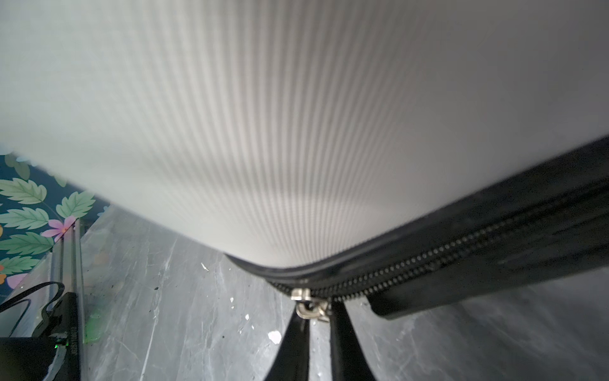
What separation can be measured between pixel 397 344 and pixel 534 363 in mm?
72

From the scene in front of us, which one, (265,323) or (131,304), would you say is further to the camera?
(131,304)

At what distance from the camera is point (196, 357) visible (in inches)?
8.10

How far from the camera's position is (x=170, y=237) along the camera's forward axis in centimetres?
31.2

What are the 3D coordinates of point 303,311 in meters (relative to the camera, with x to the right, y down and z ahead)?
(-0.006, 0.046, 0.082)

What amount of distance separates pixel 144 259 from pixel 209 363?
202mm

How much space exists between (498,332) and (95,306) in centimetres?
48.0

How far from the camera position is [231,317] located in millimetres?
209

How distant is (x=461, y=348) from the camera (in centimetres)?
13.3

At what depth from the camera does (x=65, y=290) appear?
1.204ft

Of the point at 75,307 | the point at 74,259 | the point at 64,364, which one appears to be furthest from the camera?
the point at 74,259

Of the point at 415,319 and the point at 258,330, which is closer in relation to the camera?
the point at 415,319

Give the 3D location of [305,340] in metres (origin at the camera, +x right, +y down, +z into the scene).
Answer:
(-0.004, 0.048, 0.070)

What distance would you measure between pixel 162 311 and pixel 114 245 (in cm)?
21.2

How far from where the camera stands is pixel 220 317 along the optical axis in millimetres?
215

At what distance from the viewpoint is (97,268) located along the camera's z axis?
0.361m

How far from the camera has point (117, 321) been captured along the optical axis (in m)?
0.277
